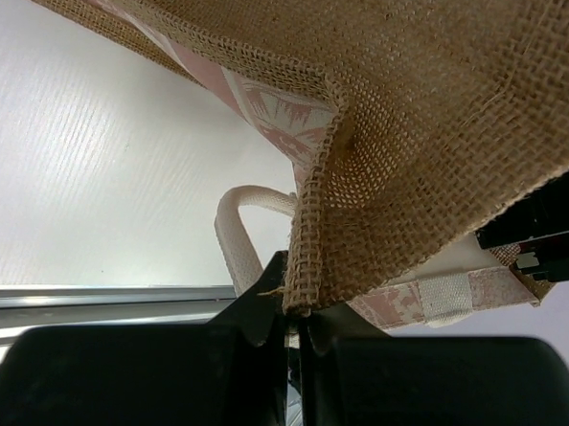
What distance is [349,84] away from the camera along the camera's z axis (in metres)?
0.11

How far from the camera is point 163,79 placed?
263 millimetres

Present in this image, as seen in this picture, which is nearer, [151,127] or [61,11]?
[61,11]

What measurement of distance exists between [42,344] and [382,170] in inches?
3.39

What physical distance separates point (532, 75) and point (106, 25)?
22.6cm

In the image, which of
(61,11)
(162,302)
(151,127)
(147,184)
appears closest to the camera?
(61,11)

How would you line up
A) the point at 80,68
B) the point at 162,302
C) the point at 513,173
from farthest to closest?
the point at 162,302 > the point at 80,68 > the point at 513,173

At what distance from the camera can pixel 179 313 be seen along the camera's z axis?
0.42 meters

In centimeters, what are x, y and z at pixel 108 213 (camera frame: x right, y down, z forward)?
(-13.8, 0.0, 29.4)

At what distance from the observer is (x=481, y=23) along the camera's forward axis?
0.09m

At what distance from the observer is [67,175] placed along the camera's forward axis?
257mm

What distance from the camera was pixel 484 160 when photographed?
0.08 metres

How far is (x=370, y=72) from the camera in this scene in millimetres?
108

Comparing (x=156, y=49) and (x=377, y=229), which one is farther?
(x=156, y=49)

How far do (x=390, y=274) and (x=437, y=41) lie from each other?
63mm

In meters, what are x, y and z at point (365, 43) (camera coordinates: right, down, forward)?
(0.024, -0.051, 0.111)

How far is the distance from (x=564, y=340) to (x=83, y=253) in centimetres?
69.1

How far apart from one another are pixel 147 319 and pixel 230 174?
0.18 meters

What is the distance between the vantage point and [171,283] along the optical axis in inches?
15.27

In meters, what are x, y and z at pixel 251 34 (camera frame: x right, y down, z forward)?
(-0.012, -0.064, 0.133)

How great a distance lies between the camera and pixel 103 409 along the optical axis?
2.9 centimetres

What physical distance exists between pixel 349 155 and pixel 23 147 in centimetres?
21.9

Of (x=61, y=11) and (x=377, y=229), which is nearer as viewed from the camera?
(x=377, y=229)
